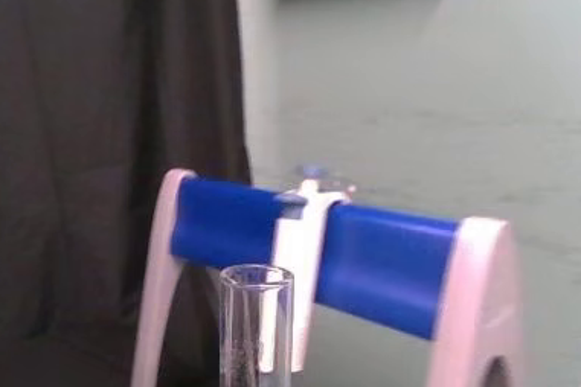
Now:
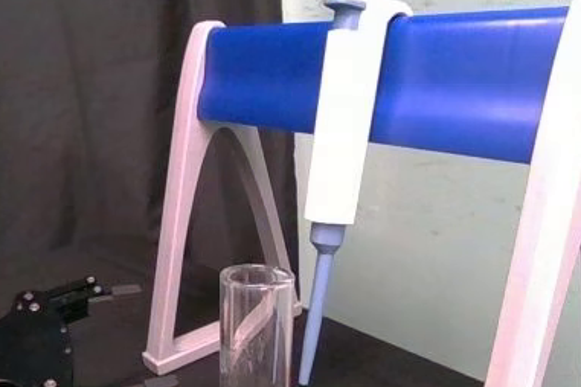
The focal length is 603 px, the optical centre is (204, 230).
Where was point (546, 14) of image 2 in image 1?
[442, 226]
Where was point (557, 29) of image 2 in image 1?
[448, 241]
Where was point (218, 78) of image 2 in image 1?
[188, 224]
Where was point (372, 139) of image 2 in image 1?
[316, 300]
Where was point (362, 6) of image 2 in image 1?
[304, 202]
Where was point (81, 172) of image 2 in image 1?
[59, 266]
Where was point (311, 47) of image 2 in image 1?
[267, 212]
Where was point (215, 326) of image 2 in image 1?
out of view
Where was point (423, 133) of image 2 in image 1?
[354, 302]
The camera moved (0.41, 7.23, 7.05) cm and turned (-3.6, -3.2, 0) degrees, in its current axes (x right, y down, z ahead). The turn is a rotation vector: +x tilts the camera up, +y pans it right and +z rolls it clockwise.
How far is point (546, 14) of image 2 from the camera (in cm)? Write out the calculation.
In image 1: (442, 226)
Lens distortion: small
Corrected for the turn = (442, 226) rotated by (3.6, 3.2, 0) degrees = (482, 187)
Parallax in y = 187 − 14 = 173 px
Pixels from centre = 187 − 230 = -43 px
Depth = (focal length × move down − pixels from centre × move ahead) / parallax = (603 × 7.23 − (-43) × 7.05) / 173 = (4359.69 − (-303.15)) / 173 = 4662.84 / 173 = 27.0 cm
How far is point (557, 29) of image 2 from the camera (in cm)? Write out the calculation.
In image 1: (448, 241)
Lens distortion: small
Corrected for the turn = (448, 241) rotated by (3.6, 3.2, 0) degrees = (488, 203)
Parallax in y = 203 − 29 = 174 px
Pixels from centre = 203 − 230 = -27 px
Depth = (focal length × move down − pixels from centre × move ahead) / parallax = (603 × 7.23 − (-27) × 7.05) / 174 = (4359.69 − (-190.35)) / 174 = 4550.04 / 174 = 26.1 cm
